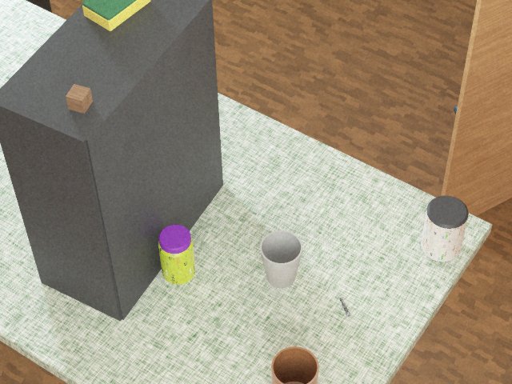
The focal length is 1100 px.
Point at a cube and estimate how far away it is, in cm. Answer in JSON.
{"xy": [79, 98], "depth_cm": 158.7}
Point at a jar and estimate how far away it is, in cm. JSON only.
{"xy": [177, 254], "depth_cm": 191.4}
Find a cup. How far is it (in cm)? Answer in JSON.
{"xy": [281, 253], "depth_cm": 198.5}
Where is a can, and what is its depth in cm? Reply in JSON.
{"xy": [444, 228], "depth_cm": 192.7}
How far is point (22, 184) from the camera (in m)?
1.757
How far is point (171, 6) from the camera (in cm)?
175.1
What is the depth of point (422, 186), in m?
3.092
